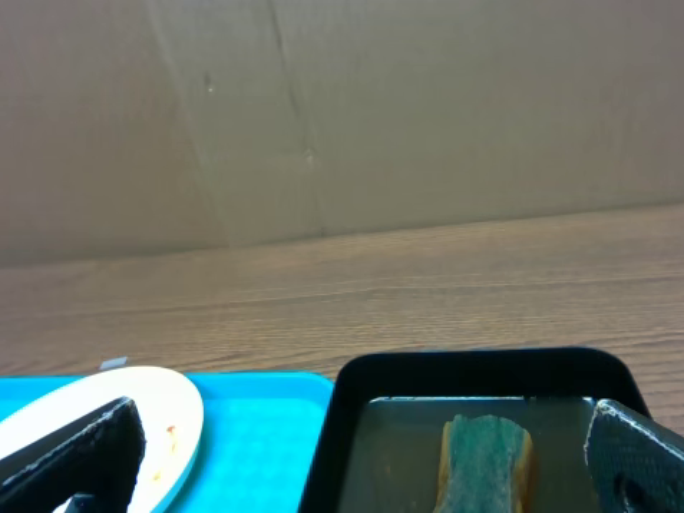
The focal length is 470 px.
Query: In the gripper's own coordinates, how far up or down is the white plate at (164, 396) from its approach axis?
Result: down 18.7 centimetres
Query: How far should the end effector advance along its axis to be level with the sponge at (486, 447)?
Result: approximately 12.3 centimetres
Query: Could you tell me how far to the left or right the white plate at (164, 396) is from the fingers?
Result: left 16.1 centimetres
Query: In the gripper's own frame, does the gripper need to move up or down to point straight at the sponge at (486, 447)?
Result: down
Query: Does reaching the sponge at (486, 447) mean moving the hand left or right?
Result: right
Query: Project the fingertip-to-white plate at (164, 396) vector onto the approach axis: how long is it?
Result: approximately 21.7 centimetres
